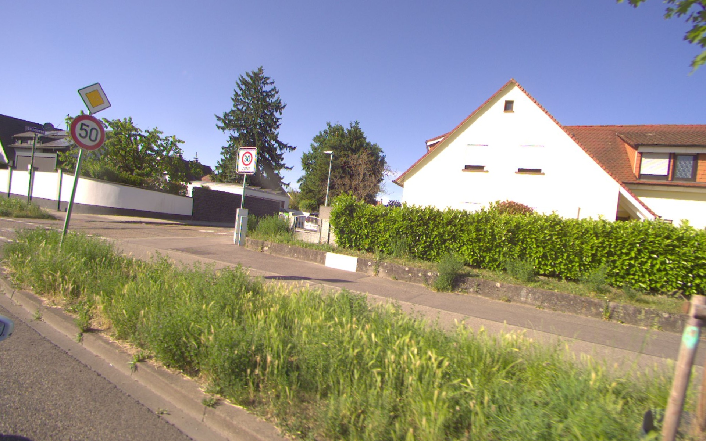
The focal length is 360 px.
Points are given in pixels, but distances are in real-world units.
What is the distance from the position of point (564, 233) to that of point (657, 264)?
5.72 ft

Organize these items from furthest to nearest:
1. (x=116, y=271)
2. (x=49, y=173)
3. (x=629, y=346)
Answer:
1. (x=49, y=173)
2. (x=116, y=271)
3. (x=629, y=346)

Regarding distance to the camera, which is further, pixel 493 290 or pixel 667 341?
pixel 493 290

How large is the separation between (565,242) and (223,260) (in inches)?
311

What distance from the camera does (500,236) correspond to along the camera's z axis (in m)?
8.56

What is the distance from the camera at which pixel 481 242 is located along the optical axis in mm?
8745

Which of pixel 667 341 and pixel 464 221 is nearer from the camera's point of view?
pixel 667 341

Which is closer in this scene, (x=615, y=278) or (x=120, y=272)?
(x=120, y=272)

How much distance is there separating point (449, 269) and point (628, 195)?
10.8 meters

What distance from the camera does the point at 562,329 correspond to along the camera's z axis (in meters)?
5.74

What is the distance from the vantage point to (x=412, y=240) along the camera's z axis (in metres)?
9.46

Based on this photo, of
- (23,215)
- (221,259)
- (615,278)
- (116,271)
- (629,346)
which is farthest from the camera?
(23,215)

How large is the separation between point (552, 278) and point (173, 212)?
747 inches

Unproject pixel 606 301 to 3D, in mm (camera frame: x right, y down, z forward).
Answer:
(4737, 1283, 6822)

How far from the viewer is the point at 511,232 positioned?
28.1 ft

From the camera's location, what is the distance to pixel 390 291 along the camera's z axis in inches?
290

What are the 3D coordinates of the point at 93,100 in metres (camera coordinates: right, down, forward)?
(-4.56, -2.18, 6.34)

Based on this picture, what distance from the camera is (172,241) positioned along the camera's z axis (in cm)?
1172

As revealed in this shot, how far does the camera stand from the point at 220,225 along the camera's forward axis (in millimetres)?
22290

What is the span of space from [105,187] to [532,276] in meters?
20.1

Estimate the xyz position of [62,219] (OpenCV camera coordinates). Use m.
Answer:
(-12.51, -0.44, 15.54)

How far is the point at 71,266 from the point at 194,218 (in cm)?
1741

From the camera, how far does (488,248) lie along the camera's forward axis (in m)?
8.69
